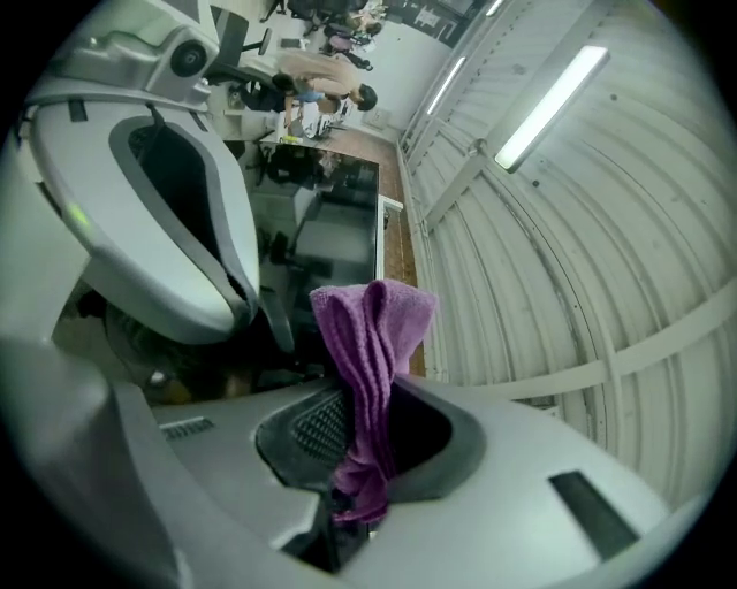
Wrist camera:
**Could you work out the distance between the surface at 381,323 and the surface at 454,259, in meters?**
about 1.912 m

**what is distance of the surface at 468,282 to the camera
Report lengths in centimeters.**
about 151.1 cm

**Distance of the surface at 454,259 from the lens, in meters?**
about 1.759 m

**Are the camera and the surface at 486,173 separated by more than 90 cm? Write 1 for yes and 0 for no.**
1

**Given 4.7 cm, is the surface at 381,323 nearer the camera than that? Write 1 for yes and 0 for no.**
0

